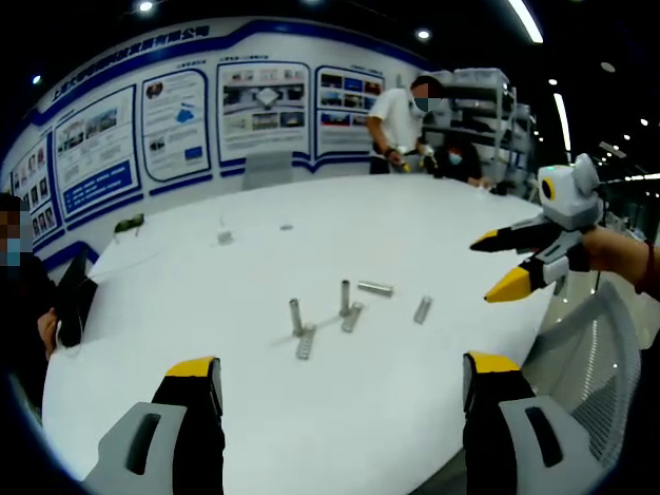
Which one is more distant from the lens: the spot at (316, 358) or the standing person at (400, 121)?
It's the standing person at (400, 121).
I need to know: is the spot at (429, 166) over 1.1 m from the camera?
Yes
